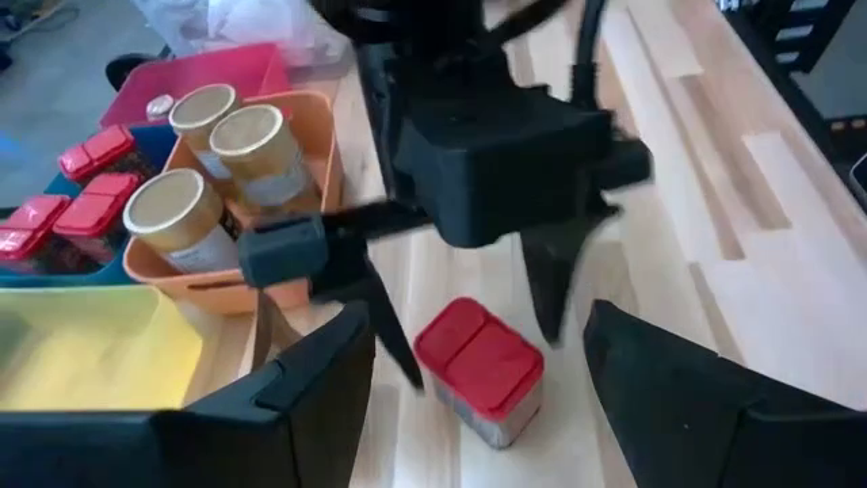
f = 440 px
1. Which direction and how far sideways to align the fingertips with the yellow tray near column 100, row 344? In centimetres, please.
Left by 30.6 centimetres
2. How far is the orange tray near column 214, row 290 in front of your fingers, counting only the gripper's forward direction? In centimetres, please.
20.5 centimetres
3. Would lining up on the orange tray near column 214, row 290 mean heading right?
No
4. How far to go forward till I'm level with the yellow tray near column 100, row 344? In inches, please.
9.1 inches
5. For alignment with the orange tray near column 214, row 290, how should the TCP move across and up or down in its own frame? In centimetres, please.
Left by 18.1 centimetres, then down by 8.9 centimetres
